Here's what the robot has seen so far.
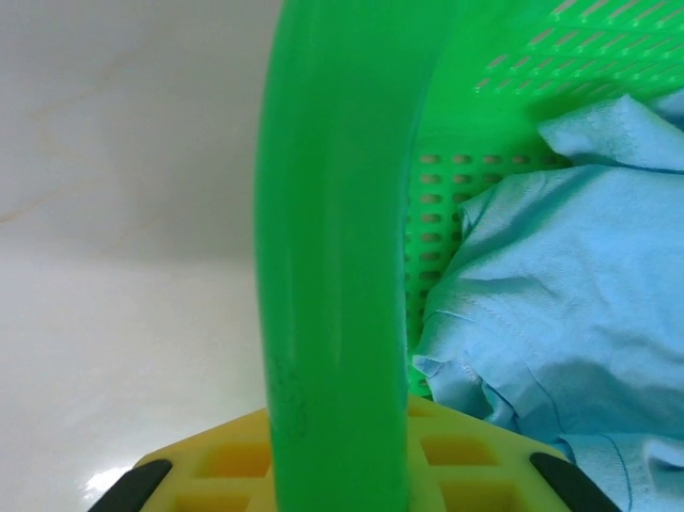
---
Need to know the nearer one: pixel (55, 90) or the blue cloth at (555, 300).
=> pixel (55, 90)
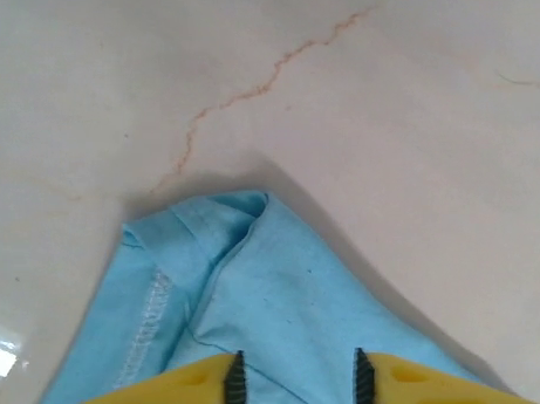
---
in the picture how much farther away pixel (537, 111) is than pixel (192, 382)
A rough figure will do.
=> 10 cm
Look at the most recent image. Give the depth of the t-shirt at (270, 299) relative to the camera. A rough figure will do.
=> 17 cm
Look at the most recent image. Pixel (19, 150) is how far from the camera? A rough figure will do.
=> 15 cm
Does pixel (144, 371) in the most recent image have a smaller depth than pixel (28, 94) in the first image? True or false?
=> false
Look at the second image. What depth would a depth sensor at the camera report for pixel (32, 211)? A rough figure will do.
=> 15 cm
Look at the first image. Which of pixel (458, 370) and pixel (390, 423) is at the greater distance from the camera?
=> pixel (458, 370)
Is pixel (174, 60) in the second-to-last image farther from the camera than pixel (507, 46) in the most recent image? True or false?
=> false
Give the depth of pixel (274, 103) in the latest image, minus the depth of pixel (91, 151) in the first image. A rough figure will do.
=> 4 cm
